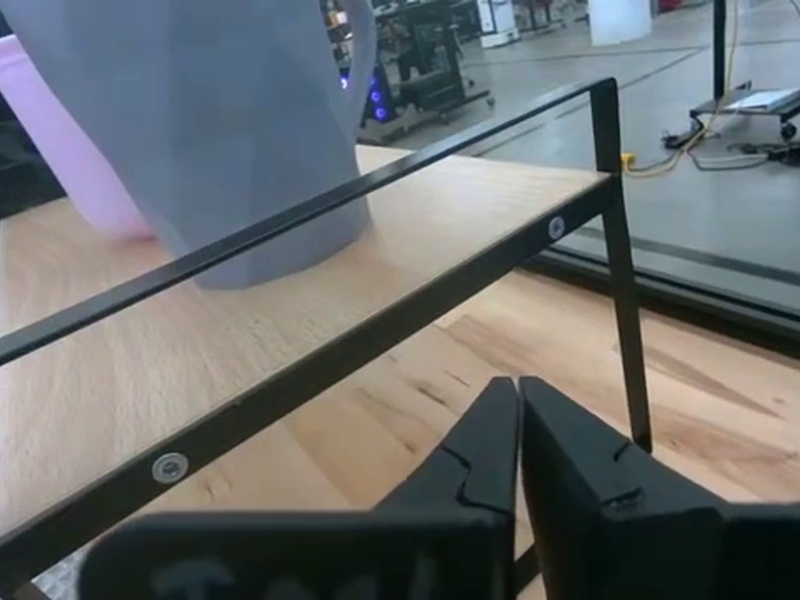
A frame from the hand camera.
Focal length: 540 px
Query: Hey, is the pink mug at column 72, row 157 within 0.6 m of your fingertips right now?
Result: Yes
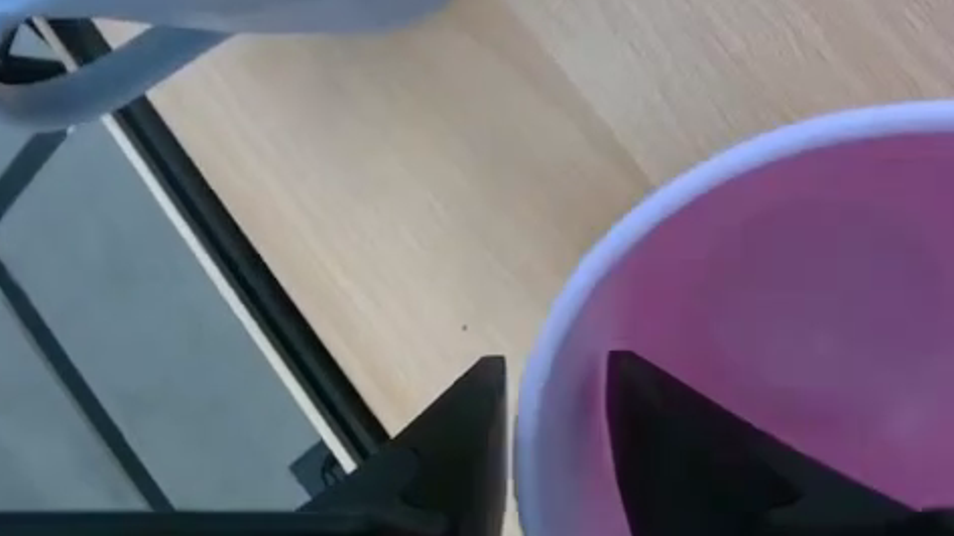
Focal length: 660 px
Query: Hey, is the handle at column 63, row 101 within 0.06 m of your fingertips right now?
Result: No
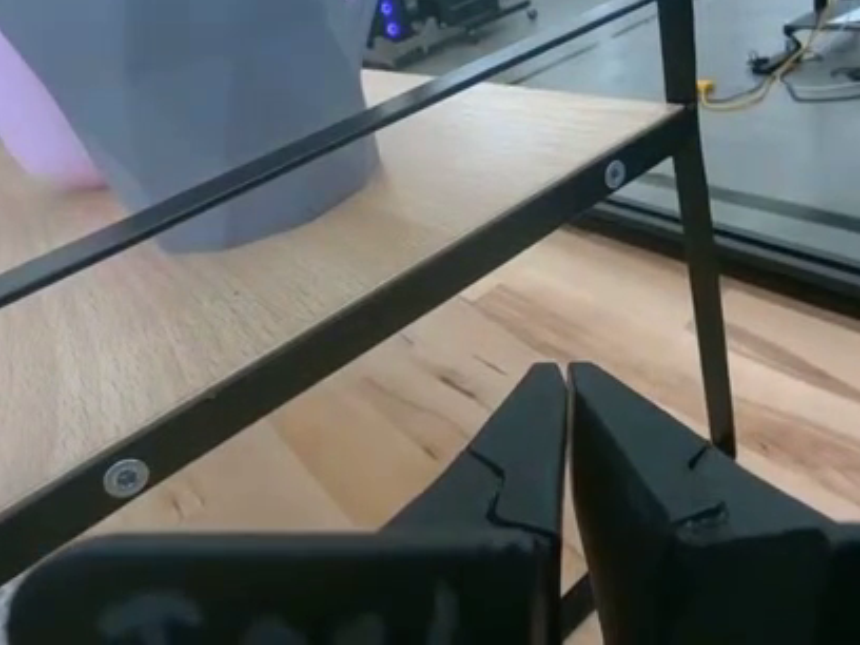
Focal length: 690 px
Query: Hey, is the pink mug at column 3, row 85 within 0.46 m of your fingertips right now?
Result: Yes
